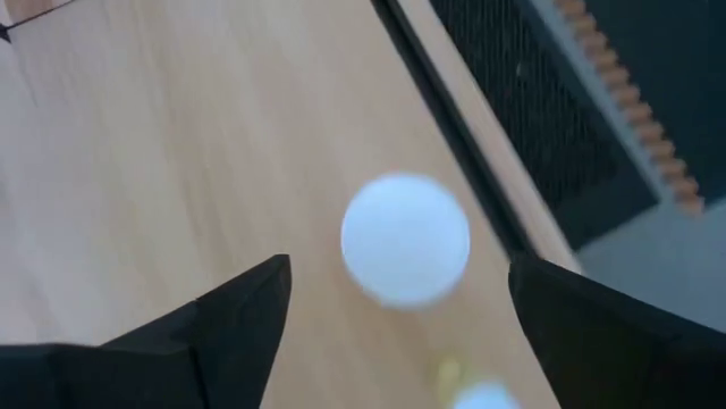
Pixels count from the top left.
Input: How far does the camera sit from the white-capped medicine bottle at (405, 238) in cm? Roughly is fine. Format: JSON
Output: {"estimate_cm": 12}
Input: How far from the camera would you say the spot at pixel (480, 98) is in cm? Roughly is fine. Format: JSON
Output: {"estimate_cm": 23}
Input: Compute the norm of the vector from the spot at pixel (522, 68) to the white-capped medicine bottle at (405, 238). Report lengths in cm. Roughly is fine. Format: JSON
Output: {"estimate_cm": 50}
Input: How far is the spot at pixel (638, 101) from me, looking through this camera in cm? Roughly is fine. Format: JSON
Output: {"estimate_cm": 105}
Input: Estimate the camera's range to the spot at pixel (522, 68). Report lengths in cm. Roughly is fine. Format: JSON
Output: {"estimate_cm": 53}
